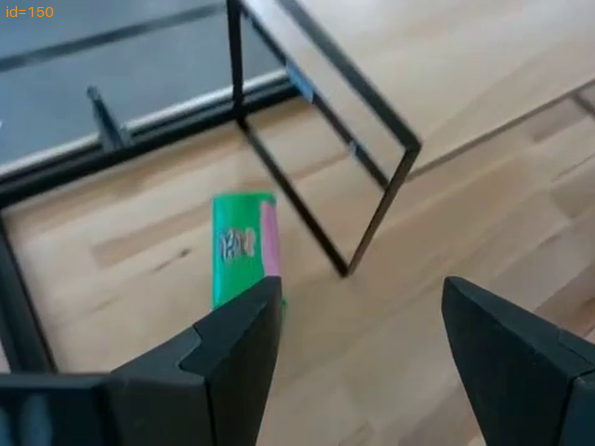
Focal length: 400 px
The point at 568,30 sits 306 mm from the camera.
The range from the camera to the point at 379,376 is 315 mm.
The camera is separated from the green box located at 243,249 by 222 mm.
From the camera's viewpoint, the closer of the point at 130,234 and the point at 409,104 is the point at 409,104.
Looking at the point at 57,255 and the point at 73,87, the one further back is the point at 73,87.
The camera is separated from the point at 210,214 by 374 mm.
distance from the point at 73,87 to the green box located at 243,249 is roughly 1660 mm
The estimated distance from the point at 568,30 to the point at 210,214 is 340 mm.
